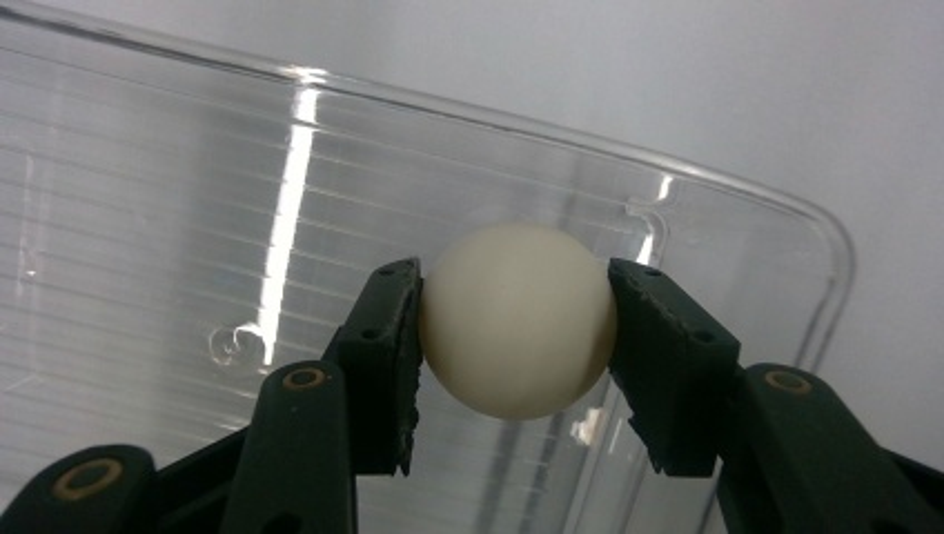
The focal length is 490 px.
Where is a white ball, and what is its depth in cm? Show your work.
Location: (519, 305)
Edge pixels: (421, 320), (615, 320)
Apparent size = 615 - 421 = 194 px
Actual size ≈ 3.3 cm
Depth = focal length · actual size / apparent size = 490 · 3.3 / 194 = 8.3 cm
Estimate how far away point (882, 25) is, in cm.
14.4
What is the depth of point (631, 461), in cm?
17.4
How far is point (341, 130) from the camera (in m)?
0.153
